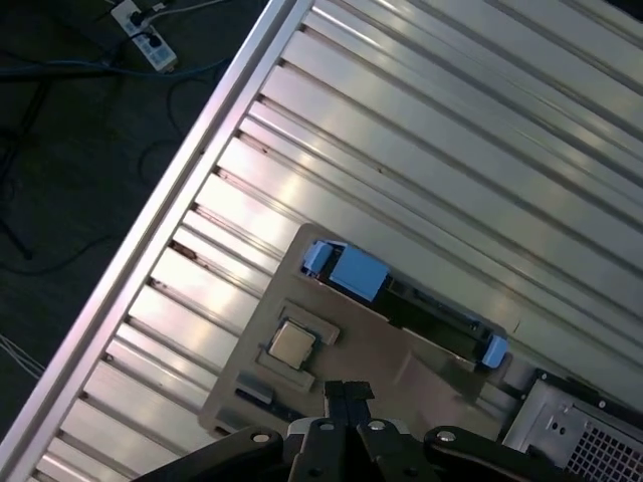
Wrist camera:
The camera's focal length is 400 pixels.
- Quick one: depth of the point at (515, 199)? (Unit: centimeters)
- 37.9 cm.
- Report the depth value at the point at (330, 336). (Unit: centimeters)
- 35.1 cm.
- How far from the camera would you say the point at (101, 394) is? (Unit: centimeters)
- 36.1 cm.
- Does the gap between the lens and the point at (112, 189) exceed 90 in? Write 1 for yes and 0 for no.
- 0
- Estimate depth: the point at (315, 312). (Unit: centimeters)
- 35.9 cm.
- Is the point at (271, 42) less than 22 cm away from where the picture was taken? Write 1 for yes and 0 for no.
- 0
